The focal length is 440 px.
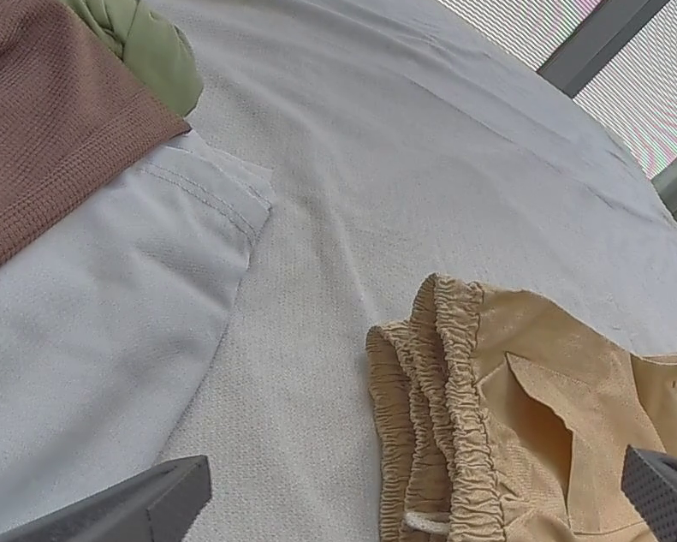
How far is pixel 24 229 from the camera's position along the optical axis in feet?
0.495

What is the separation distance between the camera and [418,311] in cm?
23.1

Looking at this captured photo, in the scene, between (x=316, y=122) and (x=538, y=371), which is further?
(x=316, y=122)

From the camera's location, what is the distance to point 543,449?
22.4 centimetres

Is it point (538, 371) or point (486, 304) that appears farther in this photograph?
point (538, 371)

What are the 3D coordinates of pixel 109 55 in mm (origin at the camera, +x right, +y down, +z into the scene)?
(-131, -116, 220)

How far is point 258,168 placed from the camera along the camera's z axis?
28.2 cm

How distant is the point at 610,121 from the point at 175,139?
5.453 ft

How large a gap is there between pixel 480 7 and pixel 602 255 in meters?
1.016

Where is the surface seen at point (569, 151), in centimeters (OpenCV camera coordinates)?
(45.6, -23.6, 78.4)

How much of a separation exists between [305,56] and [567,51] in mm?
1279

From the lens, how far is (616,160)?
108.0cm

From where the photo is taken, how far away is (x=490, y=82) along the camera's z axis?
76.2 centimetres

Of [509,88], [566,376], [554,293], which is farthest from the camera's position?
[509,88]

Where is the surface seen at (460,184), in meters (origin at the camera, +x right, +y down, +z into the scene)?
(0.122, -0.087, 0.431)

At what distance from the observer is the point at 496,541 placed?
0.536ft

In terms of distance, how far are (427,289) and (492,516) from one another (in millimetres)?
115

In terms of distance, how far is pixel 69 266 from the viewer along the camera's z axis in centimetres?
16.0

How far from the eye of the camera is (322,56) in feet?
1.412

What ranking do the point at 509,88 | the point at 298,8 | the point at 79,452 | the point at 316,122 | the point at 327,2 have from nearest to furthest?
the point at 79,452 → the point at 316,122 → the point at 298,8 → the point at 327,2 → the point at 509,88

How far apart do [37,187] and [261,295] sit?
0.403 feet

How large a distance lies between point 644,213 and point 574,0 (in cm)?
79.3

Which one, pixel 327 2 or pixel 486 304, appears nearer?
pixel 486 304
